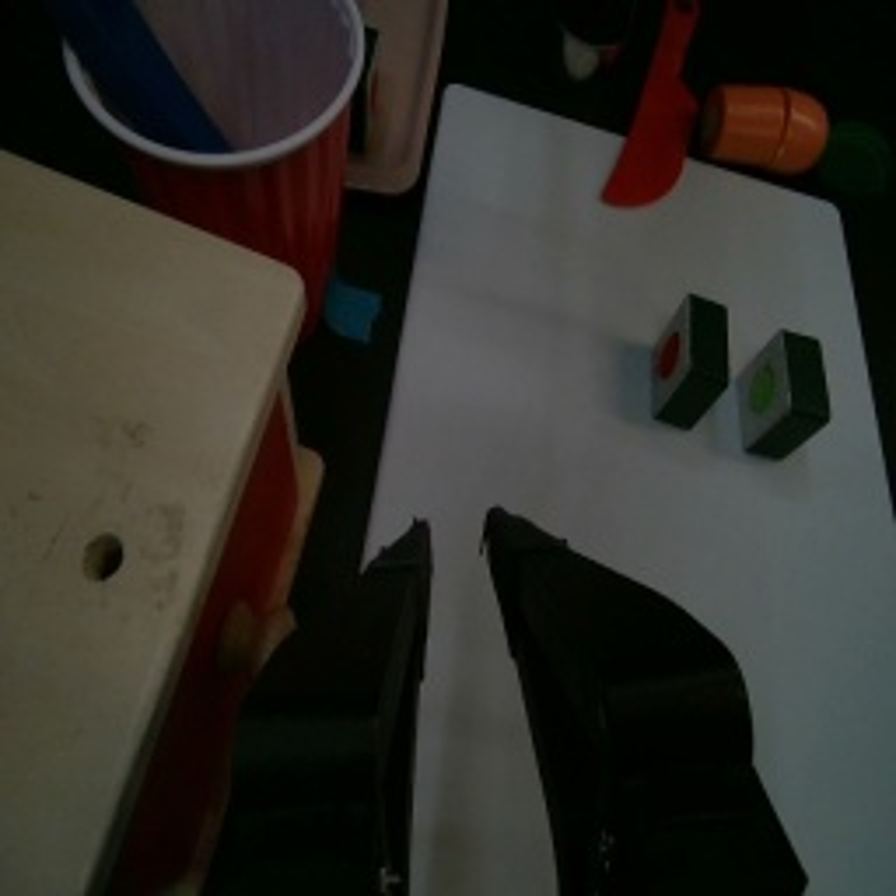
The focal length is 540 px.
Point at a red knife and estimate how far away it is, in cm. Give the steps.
Location: (652, 159)
Edge pixels: (641, 98), (694, 116)
Size in the image = sqrt((694 - 641)^2 + (116 - 98)^2) = 56 px
Real size ≈ 3.7 cm
Distance = focal length * real size / size in the image = 540 * 3.7 / 56 = 35.7 cm
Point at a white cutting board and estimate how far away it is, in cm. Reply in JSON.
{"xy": [537, 306], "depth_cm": 28.8}
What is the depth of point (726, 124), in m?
0.329
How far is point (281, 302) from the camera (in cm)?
15.1
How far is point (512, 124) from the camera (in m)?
0.331
